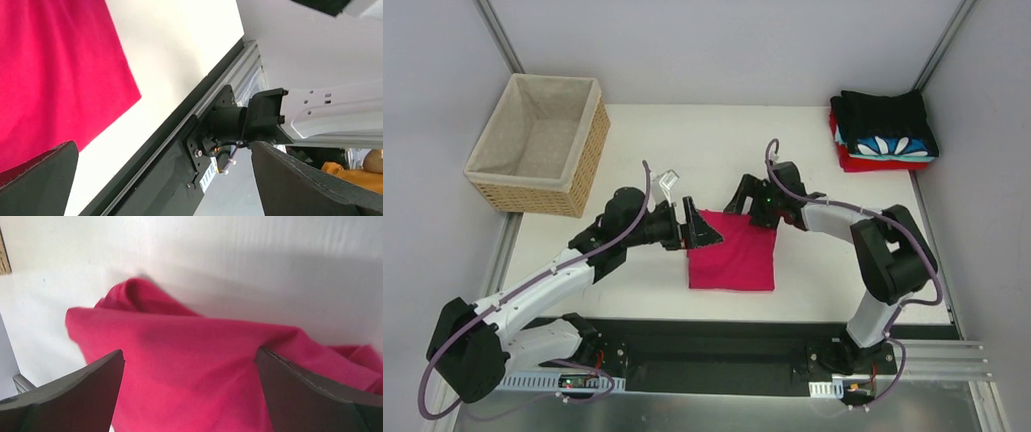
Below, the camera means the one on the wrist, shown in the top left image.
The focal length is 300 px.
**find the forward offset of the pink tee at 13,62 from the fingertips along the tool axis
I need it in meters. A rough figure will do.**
0.12 m

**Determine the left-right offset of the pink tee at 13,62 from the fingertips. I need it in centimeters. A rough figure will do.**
left 13 cm

